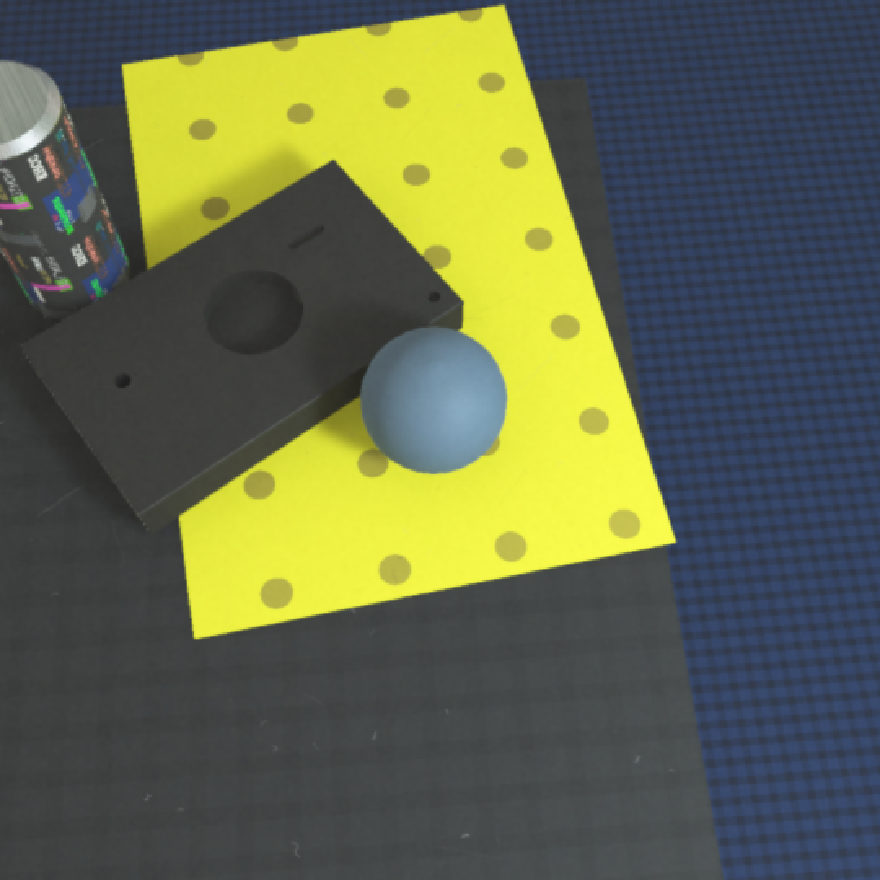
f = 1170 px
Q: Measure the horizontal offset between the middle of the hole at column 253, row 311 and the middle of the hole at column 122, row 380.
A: 2.8 inches.
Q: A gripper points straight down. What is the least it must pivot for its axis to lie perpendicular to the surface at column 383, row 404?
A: 51°.
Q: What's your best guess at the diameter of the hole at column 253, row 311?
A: 1.9 inches.
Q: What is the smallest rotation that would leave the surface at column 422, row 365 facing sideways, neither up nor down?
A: 82°.
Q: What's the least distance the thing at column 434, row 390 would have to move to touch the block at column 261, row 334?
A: 0.2 inches.
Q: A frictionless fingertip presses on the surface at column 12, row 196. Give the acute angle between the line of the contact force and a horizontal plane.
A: 0°.
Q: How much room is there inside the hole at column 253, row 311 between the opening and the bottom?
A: 0.5 inches.
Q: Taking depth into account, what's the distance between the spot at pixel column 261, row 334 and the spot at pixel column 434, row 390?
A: 4.5 inches.
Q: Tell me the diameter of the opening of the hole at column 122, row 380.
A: 0.3 inches.
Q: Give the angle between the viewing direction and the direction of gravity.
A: 26°.
